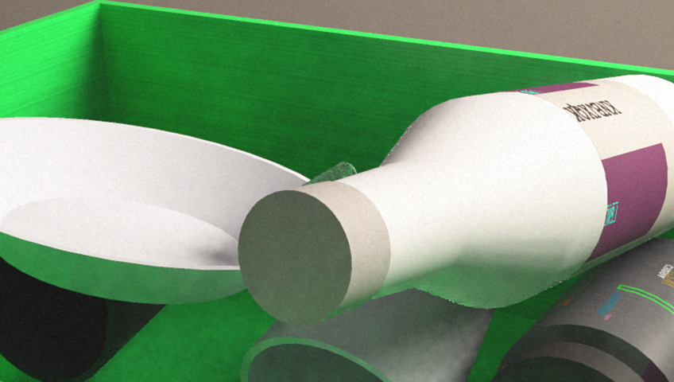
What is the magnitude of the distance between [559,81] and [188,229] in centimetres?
15.9

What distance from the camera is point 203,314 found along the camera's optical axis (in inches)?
22.26

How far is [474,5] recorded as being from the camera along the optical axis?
3.226m

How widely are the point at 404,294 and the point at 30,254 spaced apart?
0.395 ft

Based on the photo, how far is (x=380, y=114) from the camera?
1.827 feet

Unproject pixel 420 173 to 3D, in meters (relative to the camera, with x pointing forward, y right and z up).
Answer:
(0.311, 0.020, 0.004)

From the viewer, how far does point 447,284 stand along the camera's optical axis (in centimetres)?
32.6

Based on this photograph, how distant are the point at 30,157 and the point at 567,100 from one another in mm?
212

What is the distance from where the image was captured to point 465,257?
1.045 ft

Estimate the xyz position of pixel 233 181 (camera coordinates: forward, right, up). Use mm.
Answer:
(496, -41, 4)

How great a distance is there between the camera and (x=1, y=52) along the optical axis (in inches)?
22.56

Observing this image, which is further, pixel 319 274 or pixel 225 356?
pixel 225 356

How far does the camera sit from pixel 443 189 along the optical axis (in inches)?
12.26

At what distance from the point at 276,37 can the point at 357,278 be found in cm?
31.4

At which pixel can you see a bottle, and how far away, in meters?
(474, 203), 0.317 meters

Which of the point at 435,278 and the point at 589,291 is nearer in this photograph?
the point at 435,278

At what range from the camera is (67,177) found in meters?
0.483

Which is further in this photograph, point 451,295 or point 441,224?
point 451,295
